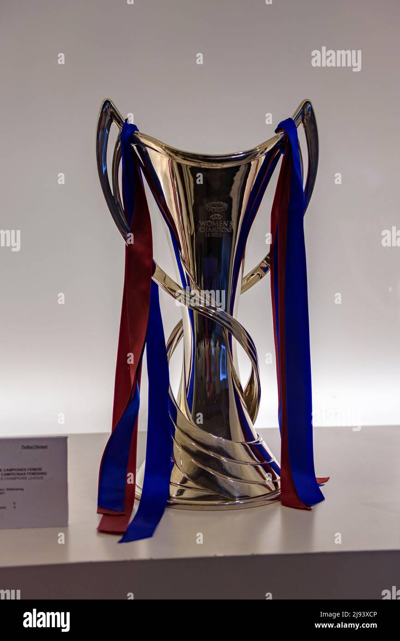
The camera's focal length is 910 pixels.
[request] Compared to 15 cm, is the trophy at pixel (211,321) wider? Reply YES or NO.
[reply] YES.
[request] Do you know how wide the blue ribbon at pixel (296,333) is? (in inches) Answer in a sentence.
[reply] The blue ribbon at pixel (296,333) is roughly 1.7 in across.
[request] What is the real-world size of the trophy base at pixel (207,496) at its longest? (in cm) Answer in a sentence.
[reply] Judging from the image, the trophy base at pixel (207,496) is about 20.5 cm long.
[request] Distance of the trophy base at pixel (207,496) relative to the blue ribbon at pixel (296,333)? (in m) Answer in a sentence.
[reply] The 3D distance between the blue ribbon at pixel (296,333) and the trophy base at pixel (207,496) comes to 0.271 m.
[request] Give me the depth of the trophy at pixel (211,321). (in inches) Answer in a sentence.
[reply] In camera coordinates, the trophy at pixel (211,321) has a depth of 52.1 in.
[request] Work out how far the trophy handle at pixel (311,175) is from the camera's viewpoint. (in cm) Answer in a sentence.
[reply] The depth of the trophy handle at pixel (311,175) is 141.1 cm.
